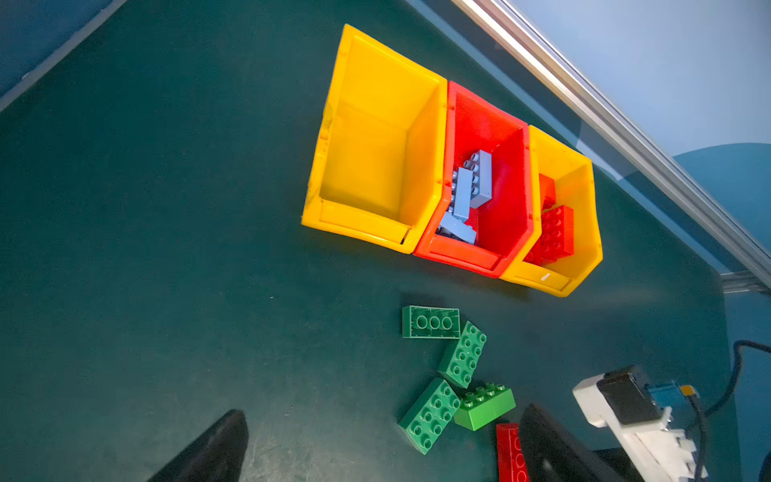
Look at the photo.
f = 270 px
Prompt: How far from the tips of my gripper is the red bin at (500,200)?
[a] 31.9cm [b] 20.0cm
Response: a

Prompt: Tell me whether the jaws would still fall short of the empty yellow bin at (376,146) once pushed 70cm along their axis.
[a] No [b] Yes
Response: a

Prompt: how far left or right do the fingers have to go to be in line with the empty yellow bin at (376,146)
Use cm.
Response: Left by 0.3cm.

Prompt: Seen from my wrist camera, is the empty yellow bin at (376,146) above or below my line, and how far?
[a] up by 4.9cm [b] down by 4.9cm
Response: a

